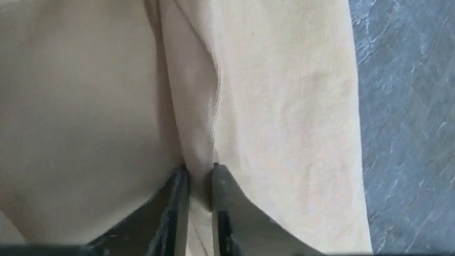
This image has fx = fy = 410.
Question: What's the distance from my viewpoint to the tan cloth at pixel column 137, row 23?
Answer: Approximately 0.121 meters.

Question: Could you tell me how far to the left or right the tan cloth at pixel column 137, row 23 is from the fingers?
Answer: 0.017 meters left, approximately.

